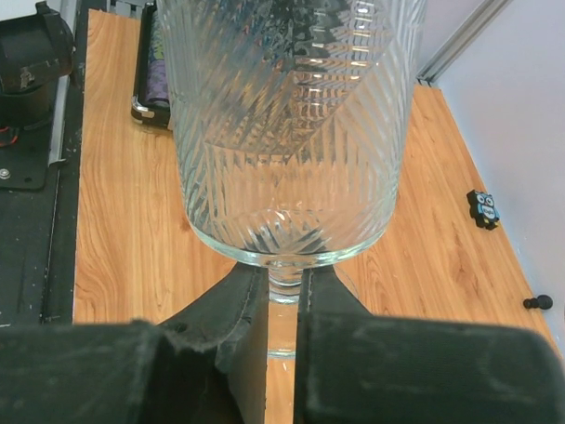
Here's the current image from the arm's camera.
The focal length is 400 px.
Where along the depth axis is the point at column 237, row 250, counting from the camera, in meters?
0.11 m

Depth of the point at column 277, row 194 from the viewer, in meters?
0.09 m

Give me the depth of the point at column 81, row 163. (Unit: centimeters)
46 cm

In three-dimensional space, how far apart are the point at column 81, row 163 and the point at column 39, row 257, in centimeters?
12 cm

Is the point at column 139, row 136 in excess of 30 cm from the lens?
yes

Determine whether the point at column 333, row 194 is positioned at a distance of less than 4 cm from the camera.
no

